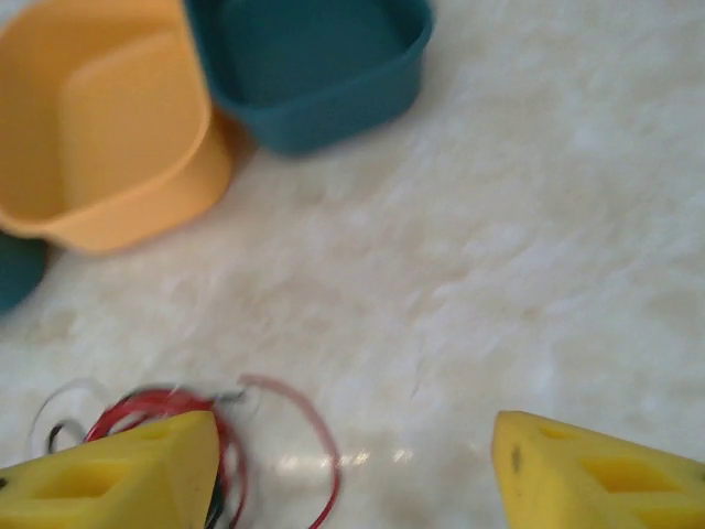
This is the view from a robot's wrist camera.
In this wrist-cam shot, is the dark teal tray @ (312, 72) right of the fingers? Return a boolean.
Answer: False
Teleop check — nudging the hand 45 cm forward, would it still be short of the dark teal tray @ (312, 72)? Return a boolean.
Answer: False
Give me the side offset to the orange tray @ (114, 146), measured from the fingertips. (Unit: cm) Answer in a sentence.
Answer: With respect to the gripper tips, the lateral displacement of the orange tray @ (114, 146) is 20.7 cm left.
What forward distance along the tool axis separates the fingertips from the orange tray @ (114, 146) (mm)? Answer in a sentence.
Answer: For the fingertips to be even with the orange tray @ (114, 146), the arm must advance 315 mm.
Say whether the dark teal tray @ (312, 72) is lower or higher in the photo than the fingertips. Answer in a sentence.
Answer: The dark teal tray @ (312, 72) is higher in the photo.
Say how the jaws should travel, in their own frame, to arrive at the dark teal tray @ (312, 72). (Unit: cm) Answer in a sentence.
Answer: The hand-frame displacement from the fingertips to the dark teal tray @ (312, 72) is 3.3 cm left, 6.4 cm up and 33.3 cm forward.
